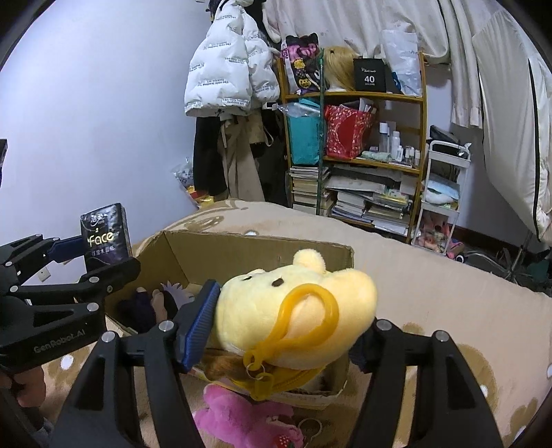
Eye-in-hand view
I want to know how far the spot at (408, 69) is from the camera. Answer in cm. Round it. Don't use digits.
Fifty-seven centimetres
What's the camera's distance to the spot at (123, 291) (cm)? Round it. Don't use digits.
Twenty centimetres
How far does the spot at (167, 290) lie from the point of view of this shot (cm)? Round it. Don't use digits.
Twenty-five centimetres
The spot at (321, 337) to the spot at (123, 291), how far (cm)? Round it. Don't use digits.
Twenty-four centimetres
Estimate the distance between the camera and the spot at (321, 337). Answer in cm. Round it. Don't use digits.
Seven centimetres
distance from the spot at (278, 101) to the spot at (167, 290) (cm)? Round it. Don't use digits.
One hundred two centimetres
